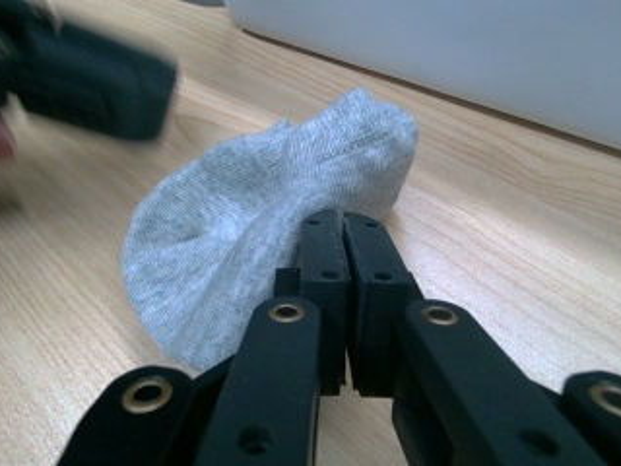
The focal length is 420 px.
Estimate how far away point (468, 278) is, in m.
0.129
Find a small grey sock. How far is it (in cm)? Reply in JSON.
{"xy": [214, 228], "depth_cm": 11.4}
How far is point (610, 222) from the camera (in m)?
0.133
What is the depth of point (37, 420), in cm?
12.2
